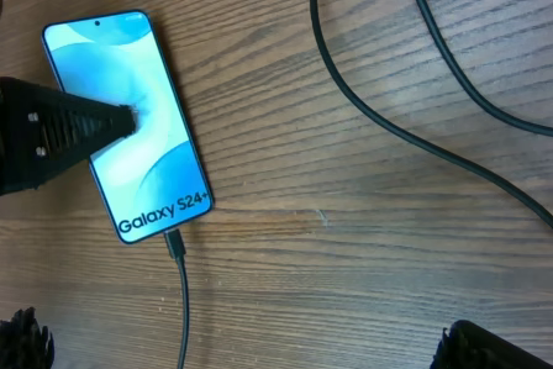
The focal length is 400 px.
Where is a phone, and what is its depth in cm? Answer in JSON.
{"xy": [104, 52], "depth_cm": 28.0}
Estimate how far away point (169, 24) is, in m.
0.309
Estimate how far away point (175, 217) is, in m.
0.305
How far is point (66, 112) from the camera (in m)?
0.246
